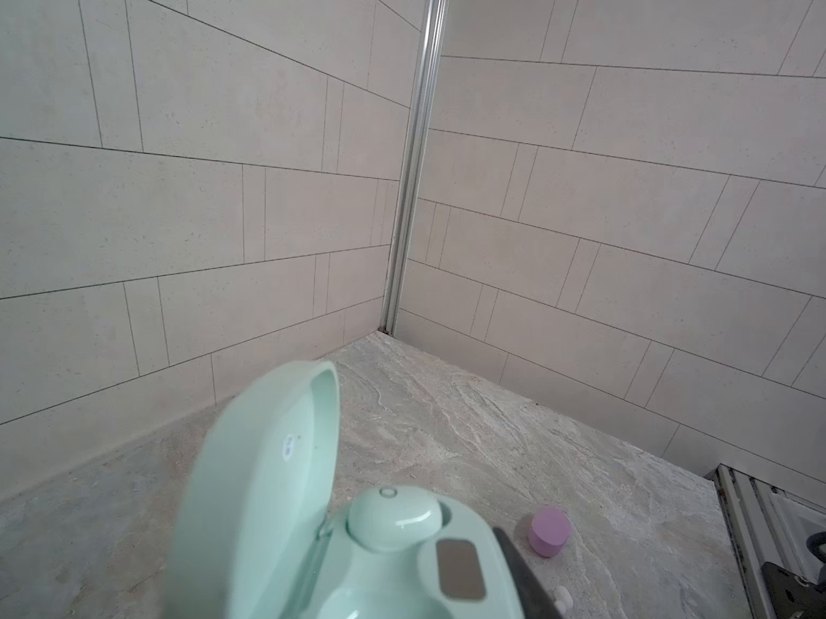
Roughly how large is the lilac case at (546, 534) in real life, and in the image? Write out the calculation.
Real span: about 5.8 cm
Edges: (537, 554), (559, 509)
Span in pixels = sqrt((559 - 537)^2 + (554 - 509)^2) = 50 px
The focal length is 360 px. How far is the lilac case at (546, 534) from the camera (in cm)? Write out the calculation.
Depth = focal length * real span / span in pixels = 360 * 5.8 / 50 = 41.8 cm
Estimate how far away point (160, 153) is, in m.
0.409
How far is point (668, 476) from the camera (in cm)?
59.7
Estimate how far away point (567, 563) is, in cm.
42.0
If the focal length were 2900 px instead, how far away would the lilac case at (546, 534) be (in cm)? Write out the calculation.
Depth = focal length * real span / span in pixels = 2900 * 5.8 / 50 = 336.4 cm
